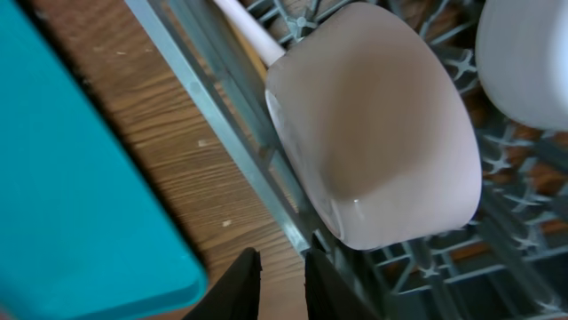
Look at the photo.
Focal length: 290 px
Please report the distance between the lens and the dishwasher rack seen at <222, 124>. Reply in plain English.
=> Relative to the camera, the dishwasher rack seen at <222, 124> sits at a depth of 14.2 centimeters.
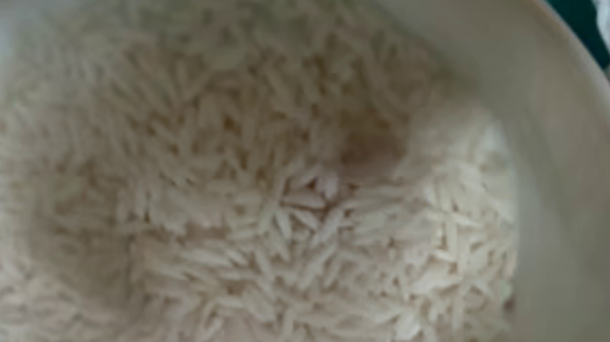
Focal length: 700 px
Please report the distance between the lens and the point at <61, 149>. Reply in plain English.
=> Relative to the camera, the point at <61, 149> sits at a depth of 10.6 centimeters.
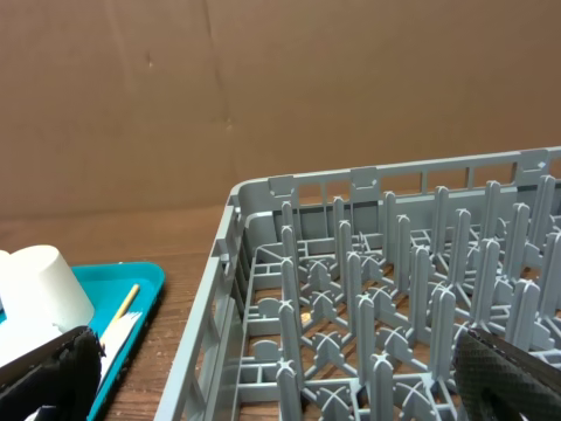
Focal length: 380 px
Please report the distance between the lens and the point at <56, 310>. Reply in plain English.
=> Relative to the camera, the point at <56, 310> sits at a depth of 36.7 centimeters.
